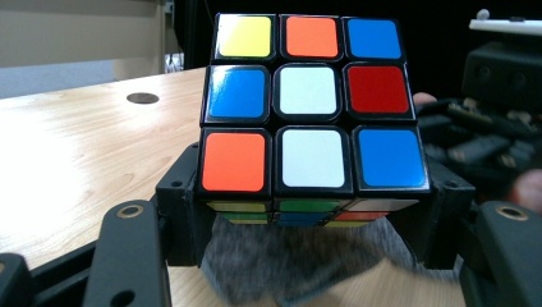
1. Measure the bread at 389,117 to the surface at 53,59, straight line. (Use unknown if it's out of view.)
unknown
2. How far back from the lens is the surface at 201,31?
approximately 141.8 cm
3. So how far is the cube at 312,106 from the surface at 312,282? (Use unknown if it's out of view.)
approximately 16.4 cm
